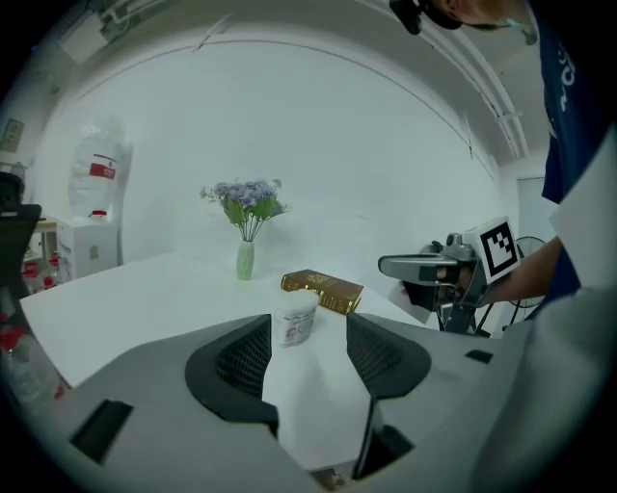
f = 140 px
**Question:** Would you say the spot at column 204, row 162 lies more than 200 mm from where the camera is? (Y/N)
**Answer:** Y.

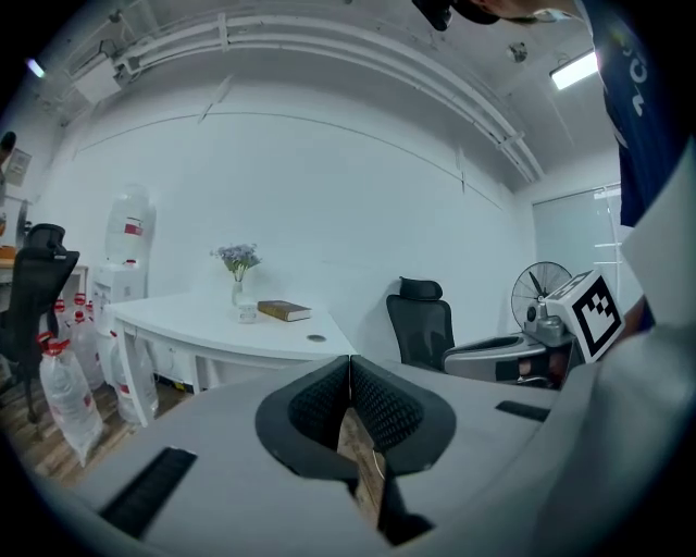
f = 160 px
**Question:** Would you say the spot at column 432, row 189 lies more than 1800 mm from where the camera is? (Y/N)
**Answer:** N.

